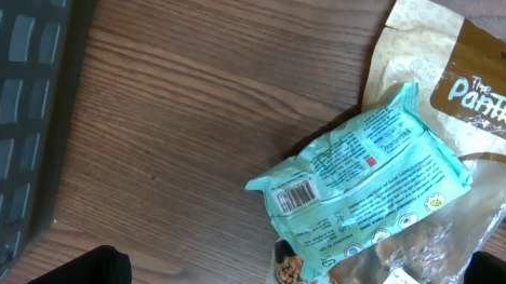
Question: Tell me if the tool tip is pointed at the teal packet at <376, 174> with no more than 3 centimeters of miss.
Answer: no

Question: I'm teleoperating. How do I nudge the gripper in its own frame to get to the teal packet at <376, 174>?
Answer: right: 5.2 centimeters / down: 3.9 centimeters / forward: 11.3 centimeters

